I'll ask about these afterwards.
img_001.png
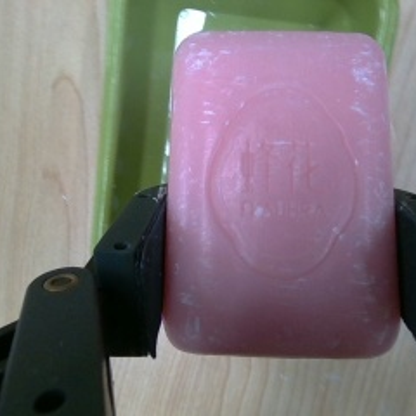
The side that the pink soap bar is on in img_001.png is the right.
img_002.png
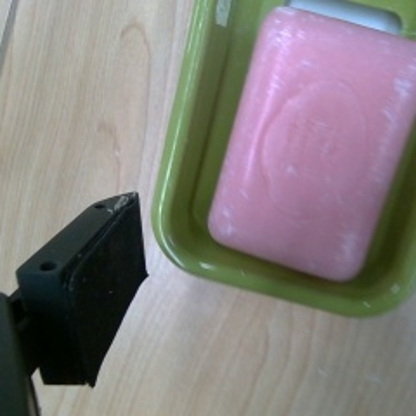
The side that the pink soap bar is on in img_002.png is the right.
